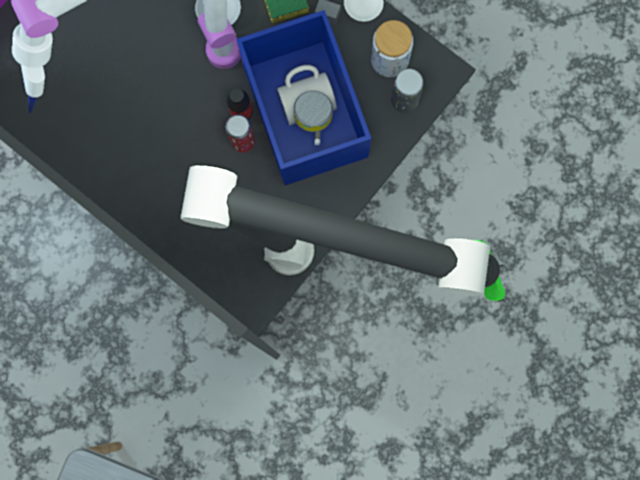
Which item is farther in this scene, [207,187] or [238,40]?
[238,40]

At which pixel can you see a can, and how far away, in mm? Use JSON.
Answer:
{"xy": [240, 133], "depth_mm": 2134}

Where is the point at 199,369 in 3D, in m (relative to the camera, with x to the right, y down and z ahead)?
(-0.366, 0.393, 3.028)

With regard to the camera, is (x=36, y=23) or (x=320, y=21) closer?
(x=36, y=23)

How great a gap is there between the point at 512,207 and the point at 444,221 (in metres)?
0.216

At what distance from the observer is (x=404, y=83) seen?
7.037ft

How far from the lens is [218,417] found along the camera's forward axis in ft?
9.858

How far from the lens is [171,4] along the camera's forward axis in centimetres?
232.2

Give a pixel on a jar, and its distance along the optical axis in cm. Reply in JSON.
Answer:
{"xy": [391, 48], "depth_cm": 215.0}

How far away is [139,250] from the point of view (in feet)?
6.112

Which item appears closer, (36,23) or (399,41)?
(36,23)

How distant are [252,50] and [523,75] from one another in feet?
4.098

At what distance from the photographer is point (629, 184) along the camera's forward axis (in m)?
3.101

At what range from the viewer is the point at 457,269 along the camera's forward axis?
5.870 feet

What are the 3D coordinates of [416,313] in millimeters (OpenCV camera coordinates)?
(295, 224, 3046)

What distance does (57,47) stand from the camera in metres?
2.309

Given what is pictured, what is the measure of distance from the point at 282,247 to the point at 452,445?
1.231 m

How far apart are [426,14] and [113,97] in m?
1.280

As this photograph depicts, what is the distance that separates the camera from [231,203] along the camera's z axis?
1.698 m
